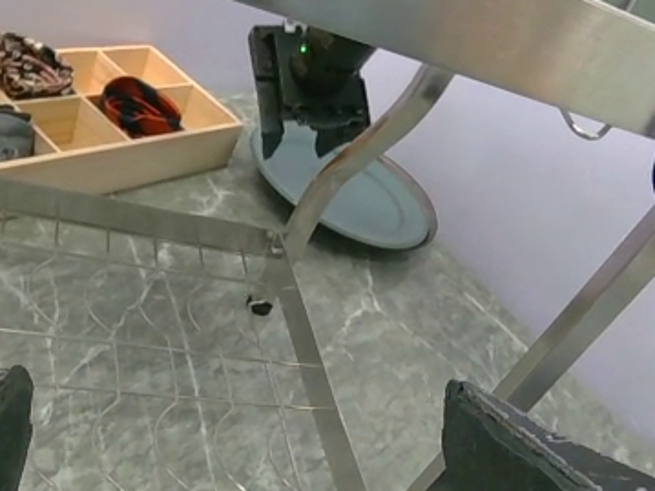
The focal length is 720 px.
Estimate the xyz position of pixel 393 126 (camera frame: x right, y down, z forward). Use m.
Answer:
(0.048, -0.088, 0.549)

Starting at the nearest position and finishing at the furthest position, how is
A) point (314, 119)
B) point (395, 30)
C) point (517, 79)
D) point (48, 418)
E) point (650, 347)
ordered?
point (395, 30) < point (517, 79) < point (48, 418) < point (314, 119) < point (650, 347)

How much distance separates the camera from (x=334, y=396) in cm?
53.9

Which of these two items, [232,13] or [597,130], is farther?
[232,13]

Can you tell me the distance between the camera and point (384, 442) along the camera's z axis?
0.570 metres

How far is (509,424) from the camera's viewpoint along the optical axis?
0.115 m

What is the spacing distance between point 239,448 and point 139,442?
74 mm

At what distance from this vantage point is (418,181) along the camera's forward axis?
36.14 inches

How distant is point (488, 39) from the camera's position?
8.05 inches

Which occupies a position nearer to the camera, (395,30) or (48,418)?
(395,30)

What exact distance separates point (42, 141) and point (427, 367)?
0.399 m

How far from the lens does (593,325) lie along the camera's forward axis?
1.043 feet

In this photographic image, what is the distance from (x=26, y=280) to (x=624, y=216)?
577 millimetres

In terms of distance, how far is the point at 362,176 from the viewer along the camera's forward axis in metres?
0.862

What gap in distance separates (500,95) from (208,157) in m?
0.335

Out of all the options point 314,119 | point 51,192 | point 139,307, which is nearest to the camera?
point 51,192

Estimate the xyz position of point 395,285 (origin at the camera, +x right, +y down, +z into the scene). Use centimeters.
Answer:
(6.9, 4.3, 75.6)

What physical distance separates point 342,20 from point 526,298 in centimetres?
68.8

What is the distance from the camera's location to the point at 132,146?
2.115 ft

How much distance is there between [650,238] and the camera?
0.292m

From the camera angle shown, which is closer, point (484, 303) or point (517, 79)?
point (517, 79)

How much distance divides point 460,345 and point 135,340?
33.7cm

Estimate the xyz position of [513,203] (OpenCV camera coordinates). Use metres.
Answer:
(0.208, -0.046, 0.833)
